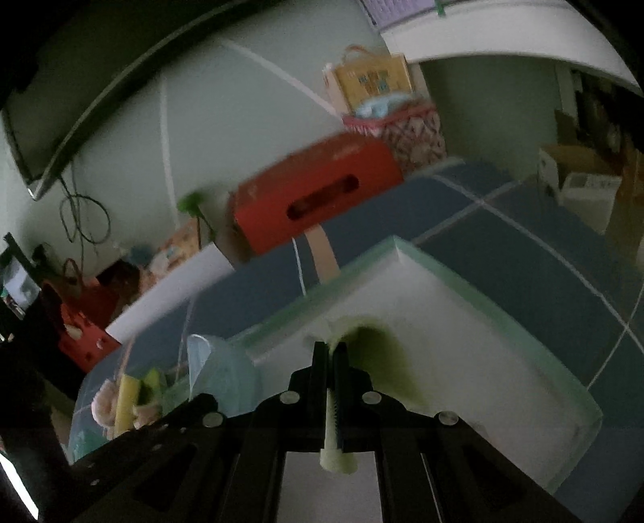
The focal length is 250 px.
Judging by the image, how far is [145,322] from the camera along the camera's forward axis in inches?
17.22

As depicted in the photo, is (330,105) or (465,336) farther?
(330,105)

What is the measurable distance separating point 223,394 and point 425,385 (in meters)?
0.148

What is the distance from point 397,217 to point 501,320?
201 millimetres

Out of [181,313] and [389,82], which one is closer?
[181,313]

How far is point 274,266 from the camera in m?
0.338

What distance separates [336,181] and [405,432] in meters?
0.449

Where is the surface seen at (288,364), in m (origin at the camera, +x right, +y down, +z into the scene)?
(-0.034, 0.072, 0.212)

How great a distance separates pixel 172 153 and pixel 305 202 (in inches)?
17.46

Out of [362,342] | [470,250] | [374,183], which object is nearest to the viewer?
[362,342]

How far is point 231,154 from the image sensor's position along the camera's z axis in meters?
0.575

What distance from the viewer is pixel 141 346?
1.173 feet

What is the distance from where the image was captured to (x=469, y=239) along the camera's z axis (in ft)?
0.713

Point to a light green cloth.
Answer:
(374,354)

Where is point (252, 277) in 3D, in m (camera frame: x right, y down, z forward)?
(-0.105, -0.009, 0.341)

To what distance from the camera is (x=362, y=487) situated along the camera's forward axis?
12.0 centimetres

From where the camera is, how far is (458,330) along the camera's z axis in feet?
0.551

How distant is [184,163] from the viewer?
1.794ft
